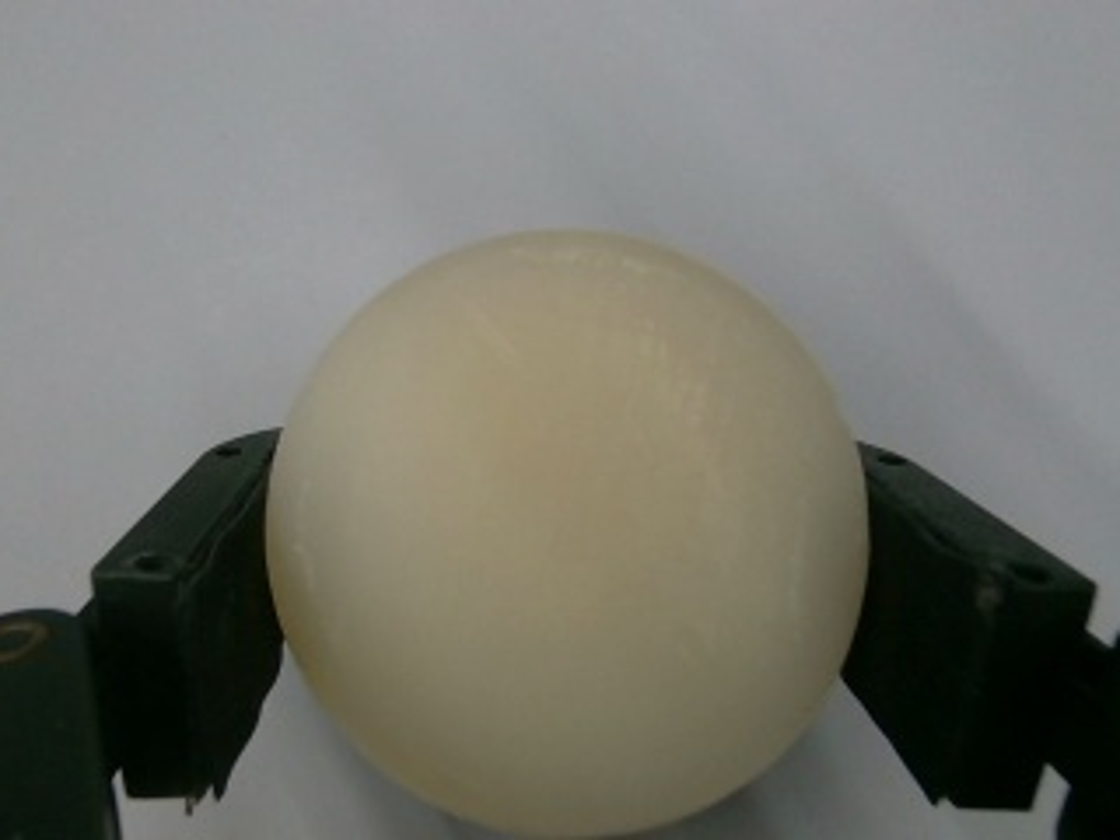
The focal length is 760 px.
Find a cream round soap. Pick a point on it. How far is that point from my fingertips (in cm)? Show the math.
Where the fingertips would meet: at (531, 463), depth ~ 11.2 cm
Cream round soap: at (568, 533), depth ~ 6.6 cm
Ahead = object depth - fingertip depth = 6.6 - 11.2 = -4.6 cm
Right of the fingertips ~ 0.0 cm
Down from the fingertips ~ 0.3 cm
Straight-line distance = sqrt(ahead**2 + right**2 + down**2) = sqrt((-4.6)**2 + 0.0**2 + 0.3**2) = 4.6 cm
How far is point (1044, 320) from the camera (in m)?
0.126
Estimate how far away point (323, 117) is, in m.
0.147
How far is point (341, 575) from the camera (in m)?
0.070
